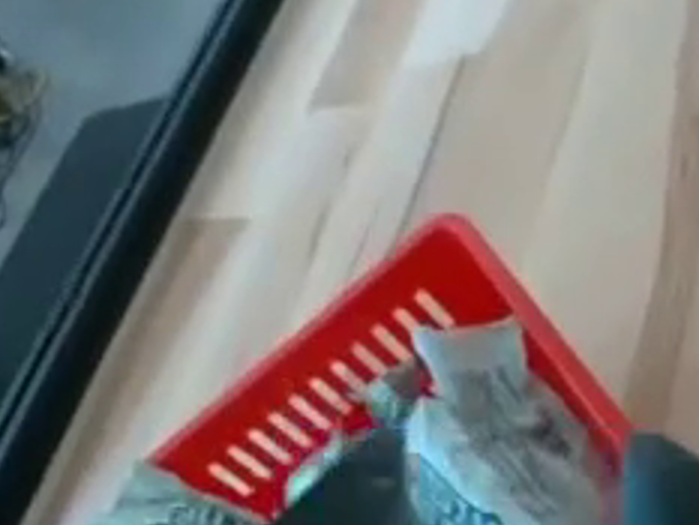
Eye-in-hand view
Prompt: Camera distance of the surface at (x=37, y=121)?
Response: It's roughly 282.3 centimetres from the lens.

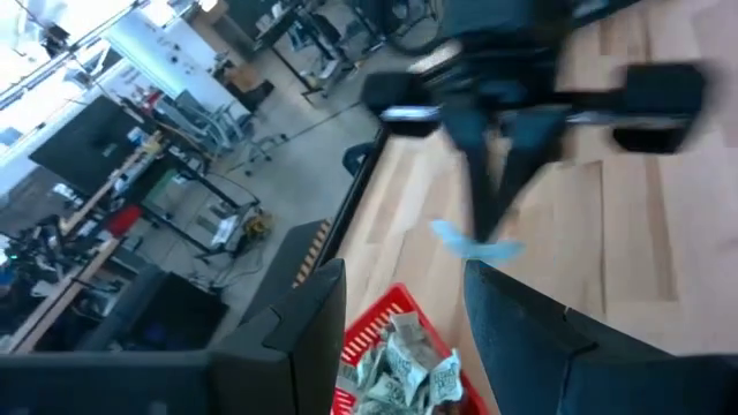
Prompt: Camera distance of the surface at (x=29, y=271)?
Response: It's roughly 249.5 centimetres from the lens.

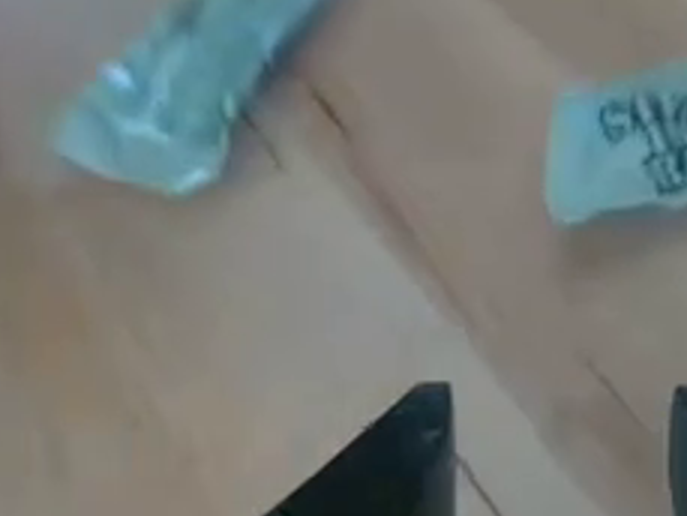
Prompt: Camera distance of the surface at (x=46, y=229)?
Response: It's roughly 17.1 centimetres from the lens.

